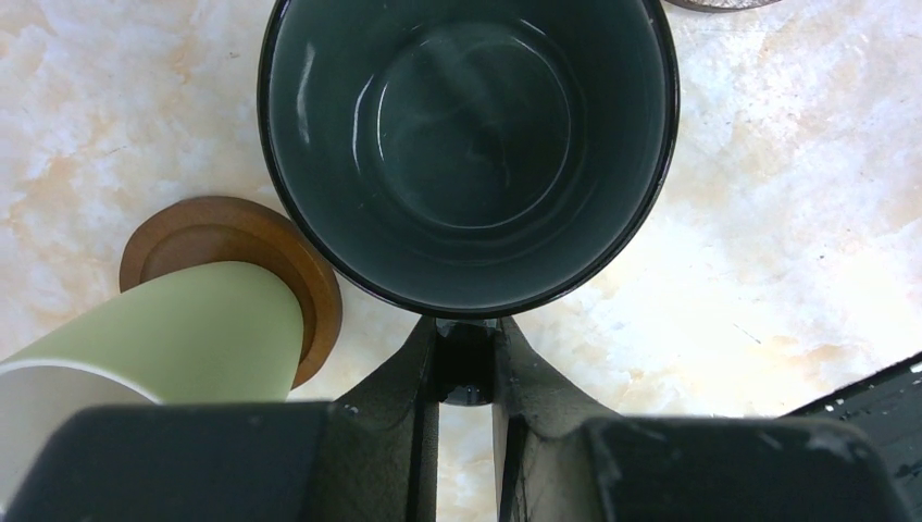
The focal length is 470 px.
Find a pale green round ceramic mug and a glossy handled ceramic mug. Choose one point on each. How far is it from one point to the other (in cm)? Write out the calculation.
Pale green round ceramic mug: pixel (194, 339), depth ≈ 15.5 cm
Glossy handled ceramic mug: pixel (459, 227), depth ≈ 13.5 cm
Offset in the image plane ≈ 9.5 cm
Depth offset = 15.5 - 13.5 = 2.0 cm
Total distance = √(offset in the image plane² + depth offset²) = √(9.5² + 2.0²) = 9.7 cm
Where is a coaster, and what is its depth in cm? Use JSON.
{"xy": [212, 228], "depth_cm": 21.9}
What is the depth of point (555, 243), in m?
0.119
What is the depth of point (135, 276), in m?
0.228
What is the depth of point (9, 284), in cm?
24.6
